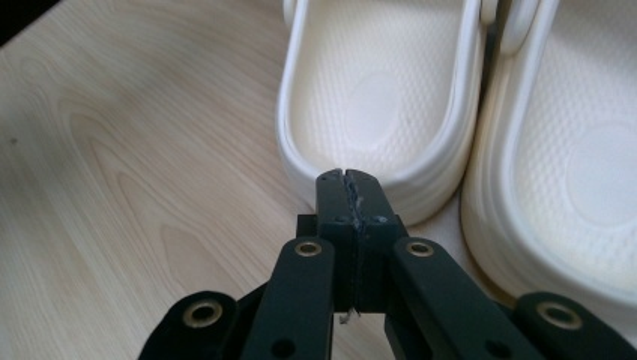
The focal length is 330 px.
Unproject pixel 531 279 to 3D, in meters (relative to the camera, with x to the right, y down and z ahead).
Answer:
(0.066, 0.031, 0.100)

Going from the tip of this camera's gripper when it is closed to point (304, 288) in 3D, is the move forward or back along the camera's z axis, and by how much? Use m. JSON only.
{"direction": "back", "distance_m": 0.053}

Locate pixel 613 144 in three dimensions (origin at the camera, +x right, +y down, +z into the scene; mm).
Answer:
(134, -16, 147)

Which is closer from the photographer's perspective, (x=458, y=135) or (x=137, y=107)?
(x=458, y=135)

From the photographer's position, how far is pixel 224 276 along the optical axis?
0.548ft

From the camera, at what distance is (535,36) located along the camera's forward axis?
5.47 inches

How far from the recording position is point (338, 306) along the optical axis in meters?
0.08

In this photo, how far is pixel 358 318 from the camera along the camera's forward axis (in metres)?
0.14

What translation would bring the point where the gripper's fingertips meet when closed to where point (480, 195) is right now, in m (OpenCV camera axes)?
(0.058, 0.000, 0.021)

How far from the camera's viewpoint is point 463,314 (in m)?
0.05

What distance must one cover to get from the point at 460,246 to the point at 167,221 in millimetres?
158

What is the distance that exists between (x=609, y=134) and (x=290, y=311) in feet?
0.57

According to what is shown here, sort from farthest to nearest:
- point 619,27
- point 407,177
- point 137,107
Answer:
1. point 137,107
2. point 619,27
3. point 407,177

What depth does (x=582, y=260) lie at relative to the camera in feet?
0.37

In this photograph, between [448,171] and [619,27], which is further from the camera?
[619,27]

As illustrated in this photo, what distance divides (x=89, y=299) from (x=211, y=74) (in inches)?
6.40

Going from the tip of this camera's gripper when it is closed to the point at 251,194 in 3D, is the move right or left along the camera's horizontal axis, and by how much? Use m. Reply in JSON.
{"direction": "left", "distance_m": 0.046}

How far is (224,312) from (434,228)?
0.12m

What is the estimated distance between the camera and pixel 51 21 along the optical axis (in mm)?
334

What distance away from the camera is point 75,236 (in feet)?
0.67

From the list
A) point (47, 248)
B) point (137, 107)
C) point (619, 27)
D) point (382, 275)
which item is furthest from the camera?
point (137, 107)

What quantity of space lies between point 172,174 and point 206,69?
0.09 m

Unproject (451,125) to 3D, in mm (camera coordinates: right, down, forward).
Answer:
(51, -21, 125)

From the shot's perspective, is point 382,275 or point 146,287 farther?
point 146,287

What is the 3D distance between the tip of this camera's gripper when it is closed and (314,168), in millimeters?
21

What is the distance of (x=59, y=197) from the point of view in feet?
0.73

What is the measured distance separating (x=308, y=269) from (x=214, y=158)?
154 millimetres
